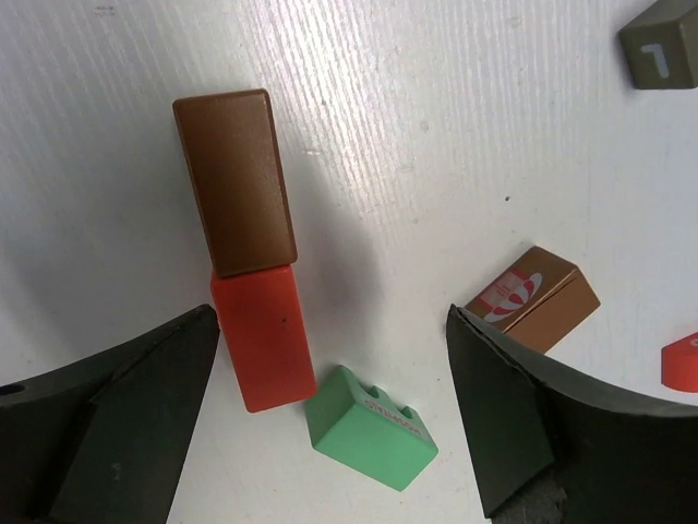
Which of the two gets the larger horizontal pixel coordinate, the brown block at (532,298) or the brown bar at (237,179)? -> The brown block
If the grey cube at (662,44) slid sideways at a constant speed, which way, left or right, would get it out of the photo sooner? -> Right
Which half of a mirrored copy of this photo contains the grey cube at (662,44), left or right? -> Left
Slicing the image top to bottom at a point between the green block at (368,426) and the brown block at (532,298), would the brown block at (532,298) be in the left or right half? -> Right
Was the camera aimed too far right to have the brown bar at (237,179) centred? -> Yes
